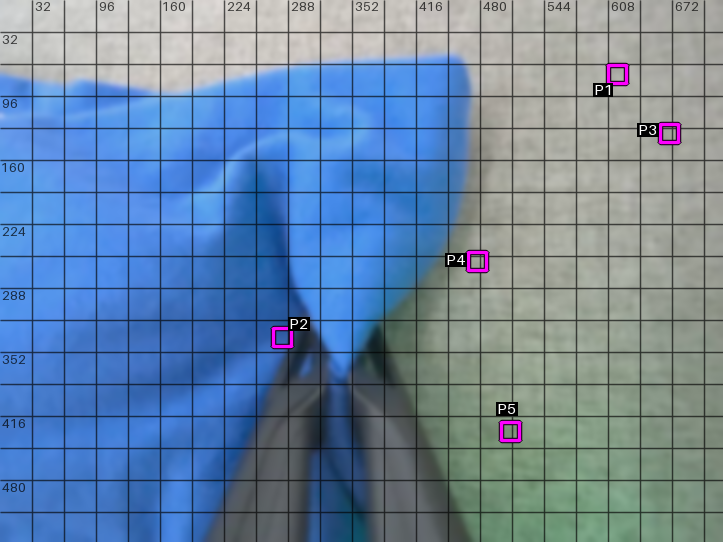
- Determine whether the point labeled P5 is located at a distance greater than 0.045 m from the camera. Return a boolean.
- true
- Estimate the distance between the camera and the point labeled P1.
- approx. 0.111 m
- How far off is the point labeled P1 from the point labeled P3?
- approx. 0.020 m
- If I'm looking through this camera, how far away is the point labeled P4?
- approx. 0.106 m
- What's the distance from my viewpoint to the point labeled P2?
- approx. 0.095 m
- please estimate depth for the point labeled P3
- approx. 0.104 m
